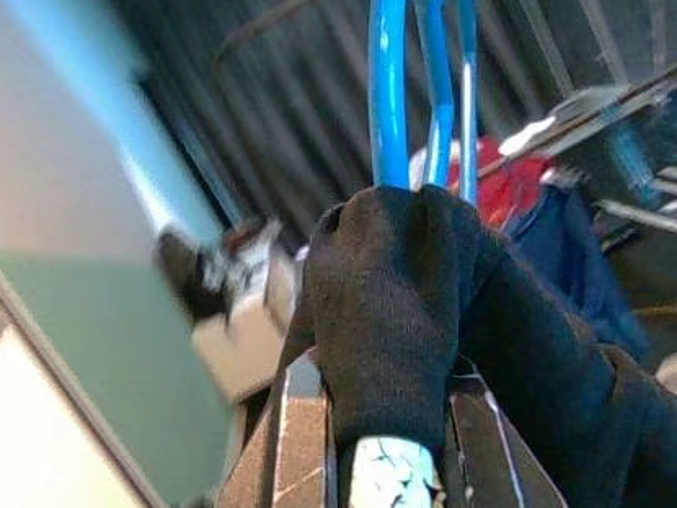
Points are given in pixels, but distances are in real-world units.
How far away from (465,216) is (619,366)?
4.2cm

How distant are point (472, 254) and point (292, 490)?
47 mm

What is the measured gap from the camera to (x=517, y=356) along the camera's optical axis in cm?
10.4

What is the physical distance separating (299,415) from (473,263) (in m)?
0.038

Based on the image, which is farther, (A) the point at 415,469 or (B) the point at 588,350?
(B) the point at 588,350

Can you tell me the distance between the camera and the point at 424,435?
0.075m

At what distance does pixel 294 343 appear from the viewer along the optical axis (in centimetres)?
10.2

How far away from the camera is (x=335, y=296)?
0.296 ft

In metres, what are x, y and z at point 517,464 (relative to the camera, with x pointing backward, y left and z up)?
(-0.073, -0.020, -0.023)

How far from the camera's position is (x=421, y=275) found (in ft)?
0.296

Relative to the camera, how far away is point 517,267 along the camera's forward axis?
0.105 m

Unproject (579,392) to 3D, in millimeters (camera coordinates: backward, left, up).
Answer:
(-104, -38, -22)

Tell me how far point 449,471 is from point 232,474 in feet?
0.081

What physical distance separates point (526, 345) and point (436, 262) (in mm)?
24

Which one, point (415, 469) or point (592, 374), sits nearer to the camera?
point (415, 469)

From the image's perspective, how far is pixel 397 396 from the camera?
0.251 ft

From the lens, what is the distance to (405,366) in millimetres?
79

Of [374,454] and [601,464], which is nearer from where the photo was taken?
[374,454]

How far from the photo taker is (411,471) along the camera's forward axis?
72mm

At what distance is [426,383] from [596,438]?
0.041 meters

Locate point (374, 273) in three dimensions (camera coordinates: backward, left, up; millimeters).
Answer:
(-90, -5, -3)
